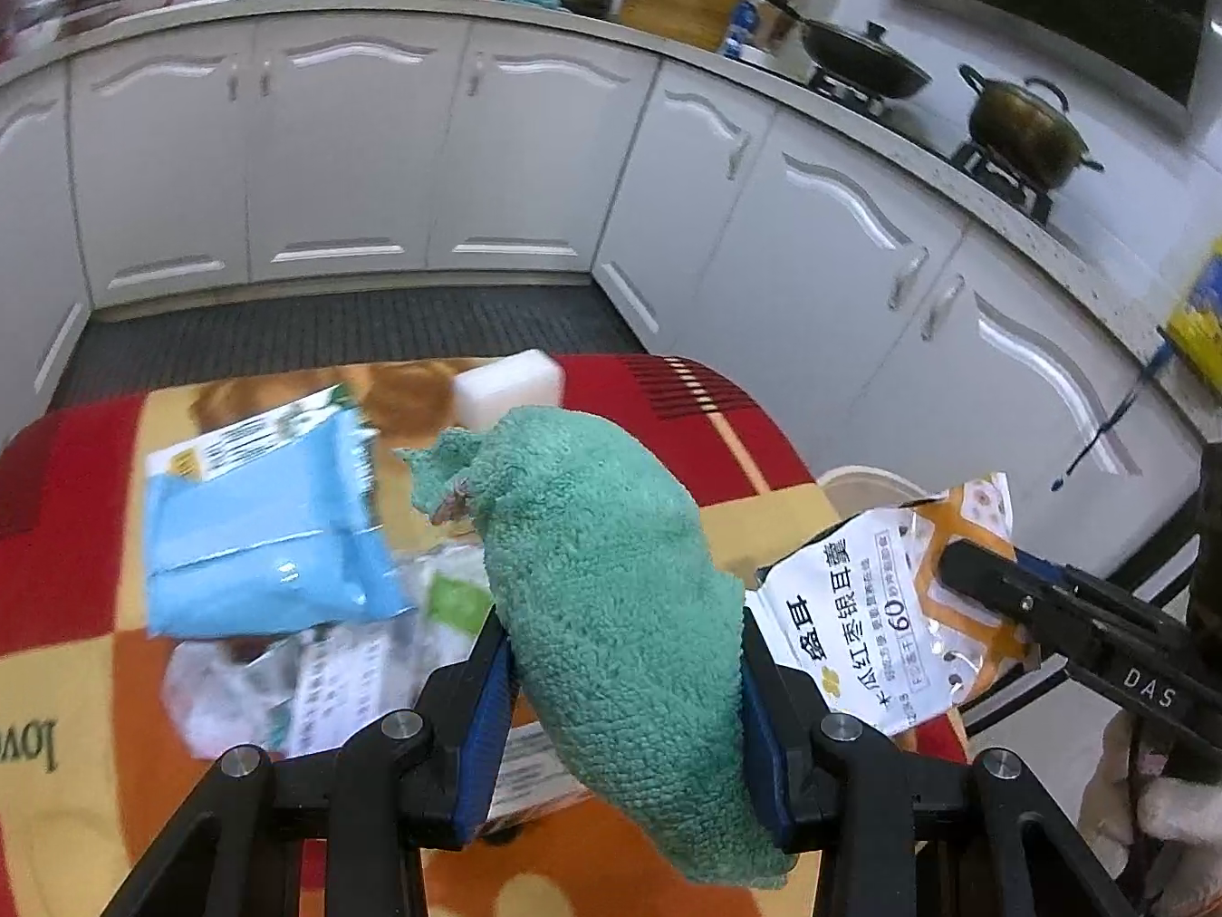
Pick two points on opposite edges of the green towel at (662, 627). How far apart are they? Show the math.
Physical size ≈ 5.0 cm
Edges: (530, 703), (742, 582)
Size in the image = √((742 − 530)² + (703 − 582)²) = 244 px
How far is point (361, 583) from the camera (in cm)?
18.9
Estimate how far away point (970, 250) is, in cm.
58.9
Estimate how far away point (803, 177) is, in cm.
81.1
